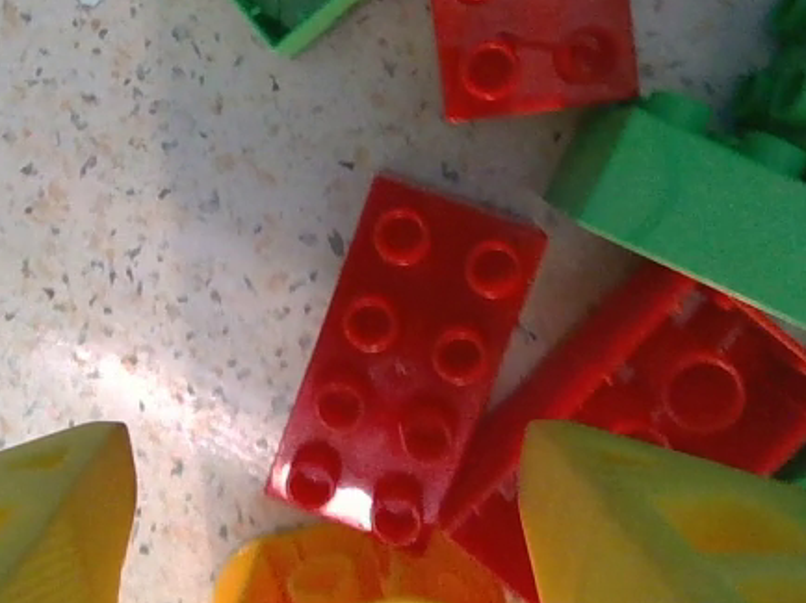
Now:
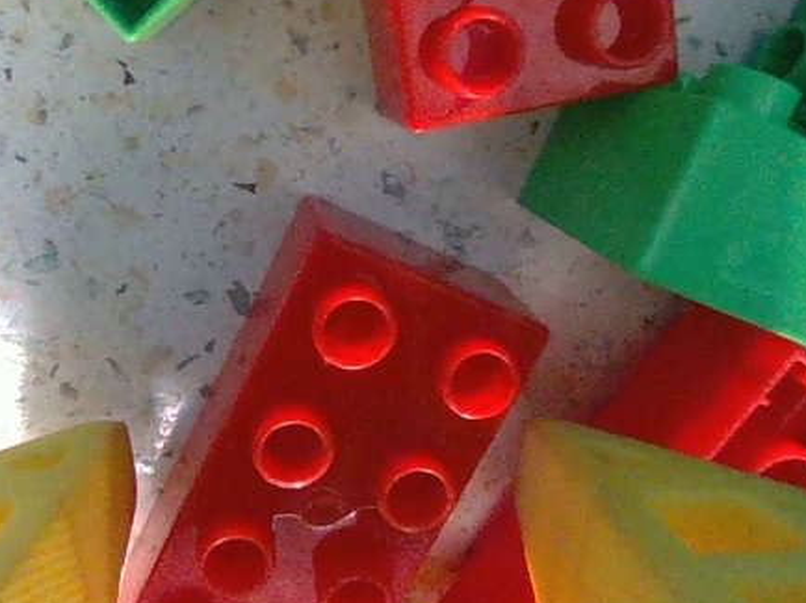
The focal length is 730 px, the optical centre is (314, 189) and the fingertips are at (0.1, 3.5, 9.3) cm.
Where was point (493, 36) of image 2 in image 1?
[500, 60]
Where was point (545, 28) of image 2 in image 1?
[536, 57]
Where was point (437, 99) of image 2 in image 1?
[463, 101]
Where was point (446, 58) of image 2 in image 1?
[469, 74]
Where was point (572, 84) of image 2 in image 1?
[555, 95]
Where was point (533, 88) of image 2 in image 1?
[528, 96]
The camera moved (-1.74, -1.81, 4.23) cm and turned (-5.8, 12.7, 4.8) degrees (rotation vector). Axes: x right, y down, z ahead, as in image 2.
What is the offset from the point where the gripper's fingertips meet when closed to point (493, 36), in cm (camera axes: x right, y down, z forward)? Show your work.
In image 1: (500, 60)
Lens distortion: small
Corrected for the turn = (500, 60) rotated by (5.8, -12.7, -4.8) degrees = (322, -21)
Shift in x = 322 - 493 = -171 px
Pixels from centre = 322 - 314 = 8 px
Depth = (focal length × move right - pixels from centre × move ahead) / shift = (730 × (-1.74) - 8 × 4.23) / (-171) = (-1270.2 - 33.84) / (-171) = -1304.04 / (-171) = 7.6 cm
Right of the camera = (x - centre x) × depth / focal length = (493 - 314) × 7.6 / 730 = 1.9 cm
Down from the camera = (y - centre y) × depth / focal length = (36 - 189) × 7.6 / 730 = -1.6 cm
Offset = (right, down, depth) - fingertips = (1.9, -1.6, 7.6) - (0.1, 3.5, 9.3) = (1.8, -5.1, -1.7) cm
Between the fingers? no
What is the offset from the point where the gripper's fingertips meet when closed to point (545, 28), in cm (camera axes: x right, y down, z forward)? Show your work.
In image 1: (536, 57)
Lens distortion: small
Corrected for the turn = (536, 57) rotated by (5.8, -12.7, -4.8) degrees = (357, -26)
Shift in x = 357 - 545 = -188 px
Pixels from centre = 357 - 314 = 43 px
Depth = (focal length × move right - pixels from centre × move ahead) / shift = (730 × (-1.74) - 43 × 4.23) / (-188) = (-1270.2 - 181.89) / (-188) = -1452.09 / (-188) = 7.7 cm
Right of the camera = (x - centre x) × depth / focal length = (545 - 314) × 7.7 / 730 = 2.4 cm
Down from the camera = (y - centre y) × depth / focal length = (28 - 189) × 7.7 / 730 = -1.7 cm
Offset = (right, down, depth) - fingertips = (2.4, -1.7, 7.7) - (0.1, 3.5, 9.3) = (2.3, -5.2, -1.6) cm
Between the fingers? no
